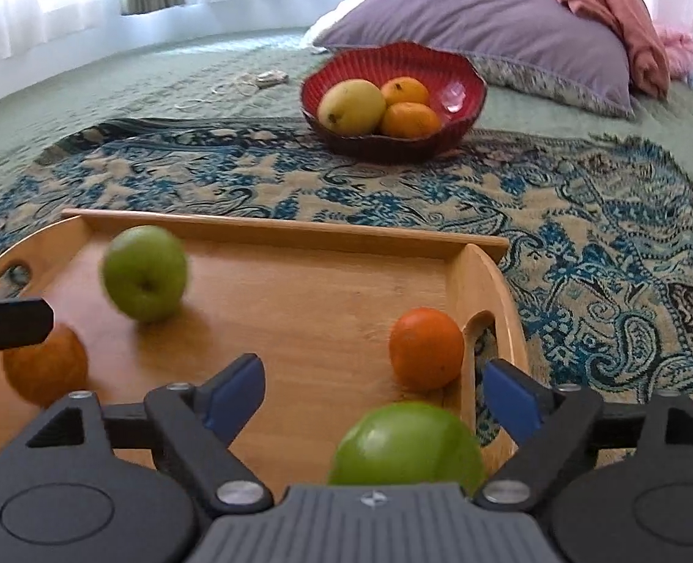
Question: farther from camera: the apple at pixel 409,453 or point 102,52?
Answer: point 102,52

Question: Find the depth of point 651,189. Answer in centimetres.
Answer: 40.5

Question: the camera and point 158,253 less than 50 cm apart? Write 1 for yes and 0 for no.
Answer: 1

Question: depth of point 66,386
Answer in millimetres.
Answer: 200

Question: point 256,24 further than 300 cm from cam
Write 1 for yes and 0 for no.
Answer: 0

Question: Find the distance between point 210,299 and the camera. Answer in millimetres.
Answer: 286

